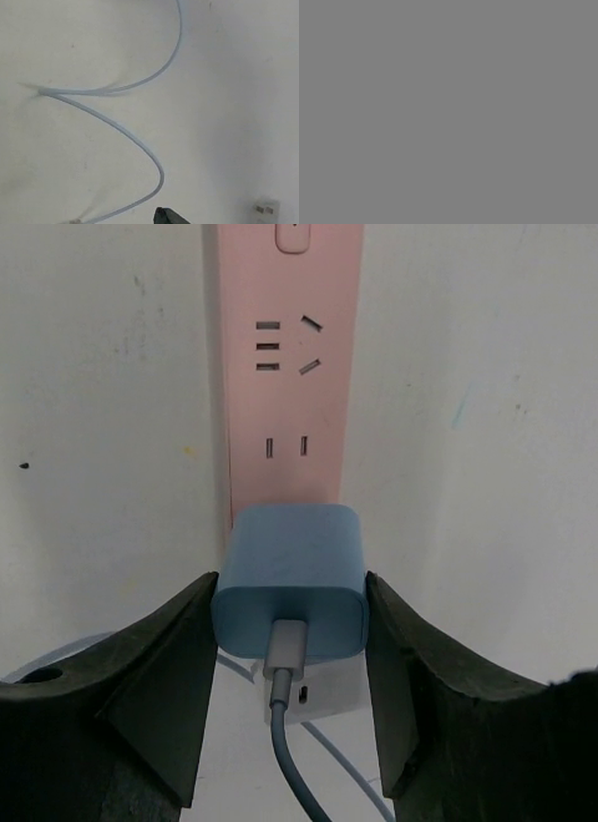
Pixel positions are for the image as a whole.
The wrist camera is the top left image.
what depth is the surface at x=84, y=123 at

38.7 centimeters

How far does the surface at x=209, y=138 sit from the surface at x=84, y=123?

19.4 centimeters

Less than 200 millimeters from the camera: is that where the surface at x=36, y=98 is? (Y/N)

N

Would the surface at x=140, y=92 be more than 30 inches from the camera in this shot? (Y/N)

N

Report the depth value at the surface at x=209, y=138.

53.3 centimeters

